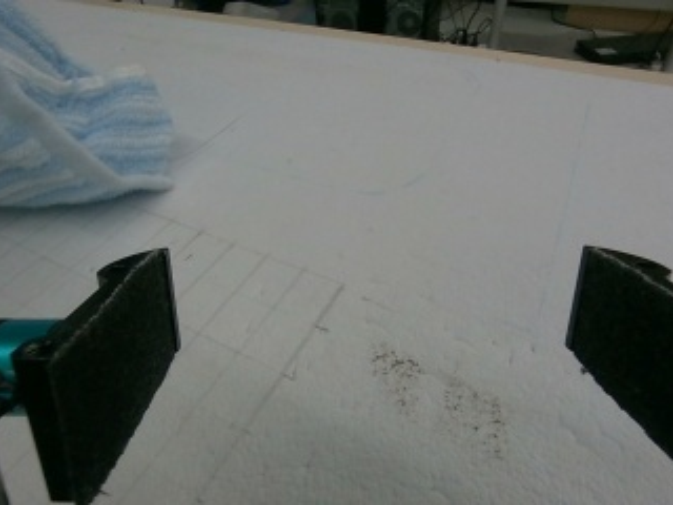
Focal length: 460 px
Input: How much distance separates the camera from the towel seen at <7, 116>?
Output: approximately 8 inches
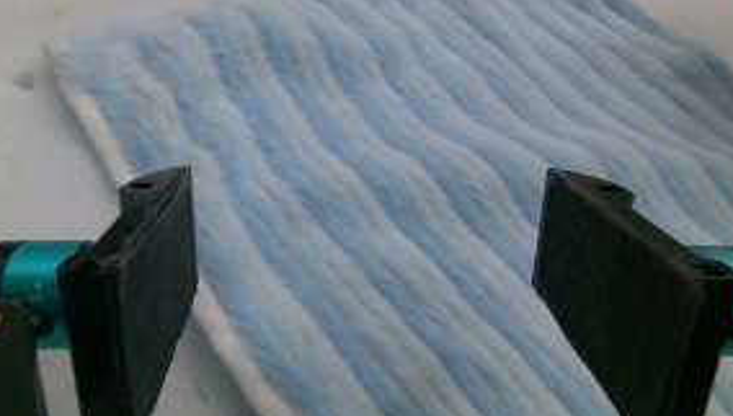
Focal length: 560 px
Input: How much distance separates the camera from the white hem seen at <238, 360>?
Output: approximately 5 inches
